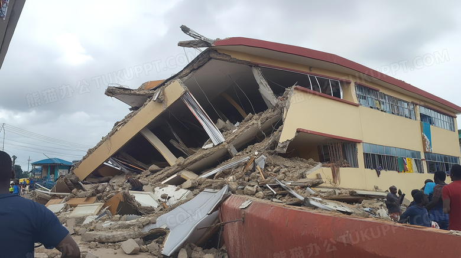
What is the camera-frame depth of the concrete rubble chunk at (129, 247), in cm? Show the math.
Edge pixels: (120, 246), (139, 246)
Physical span across the view ~ 29.1 cm
Span in pixels = 139 - 120 = 19 px
Focal length ~ 320 px
Distance = focal length * physical span / span in pixels = 320 * 29.1 / 19 = 490.1 cm
